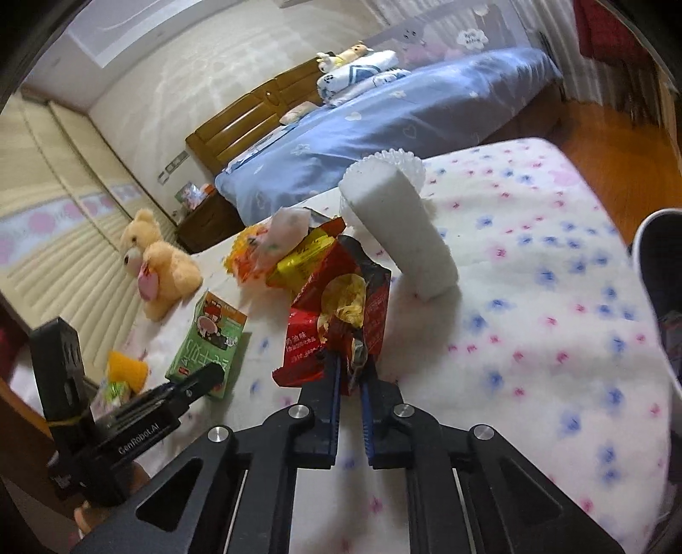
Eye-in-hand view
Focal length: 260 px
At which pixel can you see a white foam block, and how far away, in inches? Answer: (401, 230), 4.6 inches
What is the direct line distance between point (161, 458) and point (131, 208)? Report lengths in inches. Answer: 72.8
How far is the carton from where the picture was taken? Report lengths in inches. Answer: 7.7
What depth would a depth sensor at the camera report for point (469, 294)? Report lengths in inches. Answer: 5.6
